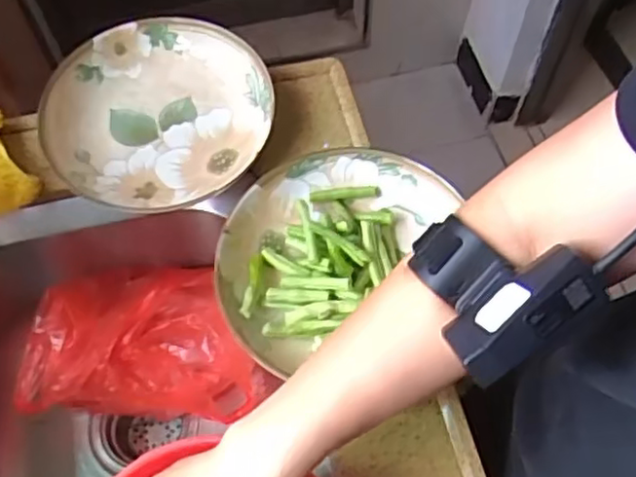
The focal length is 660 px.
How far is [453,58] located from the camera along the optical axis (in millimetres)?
1626

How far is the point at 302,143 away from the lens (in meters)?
0.583

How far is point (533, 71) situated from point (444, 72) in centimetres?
27.0

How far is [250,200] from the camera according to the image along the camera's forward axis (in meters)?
0.521

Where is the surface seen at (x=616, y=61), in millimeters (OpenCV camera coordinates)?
(797, -473, 1773)

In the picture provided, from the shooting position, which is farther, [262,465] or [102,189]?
[102,189]

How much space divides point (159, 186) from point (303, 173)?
12.5cm

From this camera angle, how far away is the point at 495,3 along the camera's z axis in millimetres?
1359

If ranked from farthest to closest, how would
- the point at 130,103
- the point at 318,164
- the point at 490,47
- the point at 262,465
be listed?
the point at 490,47 > the point at 130,103 > the point at 318,164 > the point at 262,465

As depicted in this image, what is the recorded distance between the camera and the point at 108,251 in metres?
0.643

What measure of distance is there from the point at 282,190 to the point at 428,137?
1.023 metres

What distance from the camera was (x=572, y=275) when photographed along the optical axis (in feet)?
0.951

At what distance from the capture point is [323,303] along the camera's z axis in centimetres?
48.2

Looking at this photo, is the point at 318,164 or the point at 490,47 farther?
the point at 490,47

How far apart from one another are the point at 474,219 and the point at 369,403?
110 mm

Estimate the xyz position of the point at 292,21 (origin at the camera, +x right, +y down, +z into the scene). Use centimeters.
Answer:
(-6.0, -50.8, 154.5)

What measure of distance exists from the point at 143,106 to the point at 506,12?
0.994 m

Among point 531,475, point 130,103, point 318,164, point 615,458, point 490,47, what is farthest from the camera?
point 490,47

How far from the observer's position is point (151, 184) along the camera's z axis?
56.2 centimetres

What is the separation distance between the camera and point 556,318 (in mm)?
289

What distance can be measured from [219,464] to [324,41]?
132.2cm

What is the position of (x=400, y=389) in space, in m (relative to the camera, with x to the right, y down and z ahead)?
(0.043, 0.079, 0.345)
